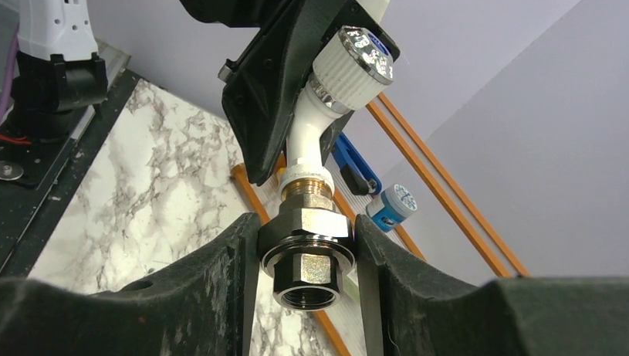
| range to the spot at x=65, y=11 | 380 millimeters |
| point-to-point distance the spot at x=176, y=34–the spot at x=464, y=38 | 634 millimeters |
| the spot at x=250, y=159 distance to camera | 185 millimeters |
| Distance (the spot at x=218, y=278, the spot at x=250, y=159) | 106 millimeters |
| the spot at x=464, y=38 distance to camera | 765 millimeters |
